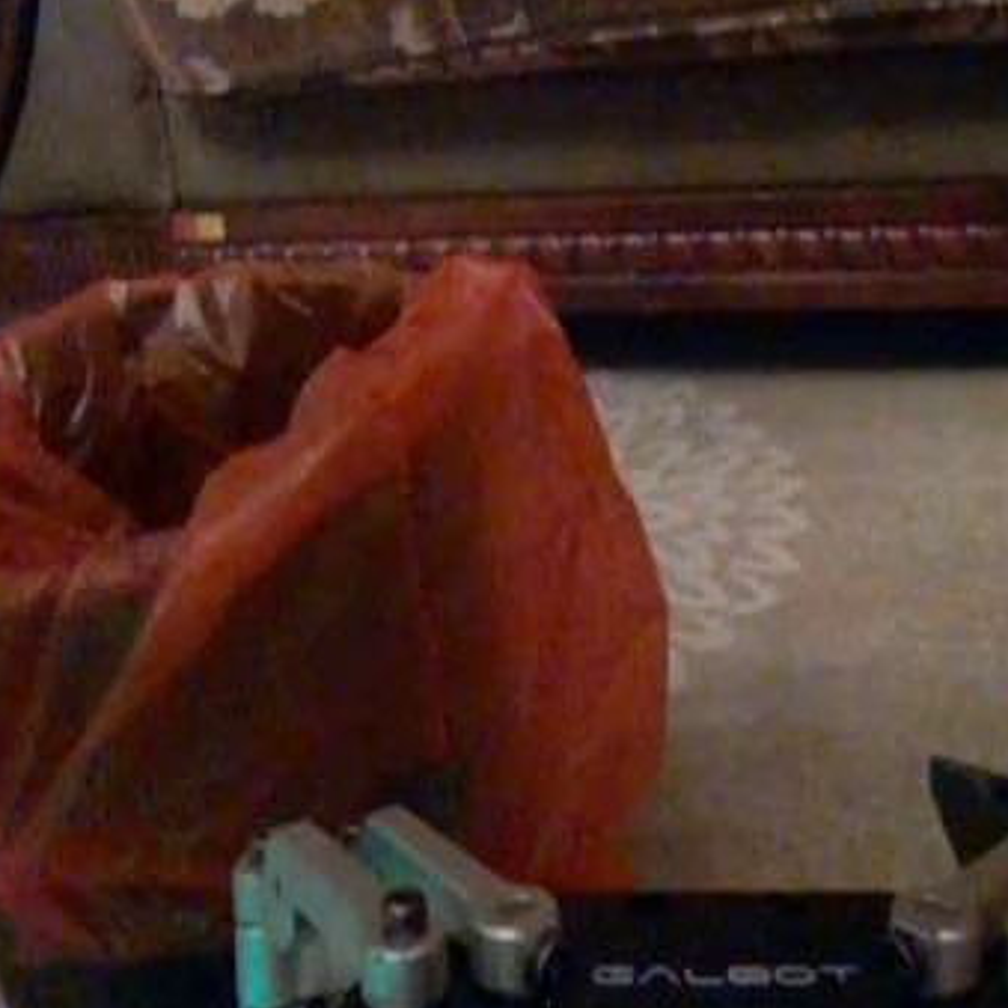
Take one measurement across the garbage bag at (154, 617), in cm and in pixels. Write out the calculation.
Real size ≈ 24.0 cm
Endpoints: (99, 286), (208, 943)
Size in the image = √((208 − 99)² + (943 − 286)²) = 666 px
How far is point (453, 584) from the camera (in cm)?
32.9
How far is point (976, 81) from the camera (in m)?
0.813
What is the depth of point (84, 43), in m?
0.909
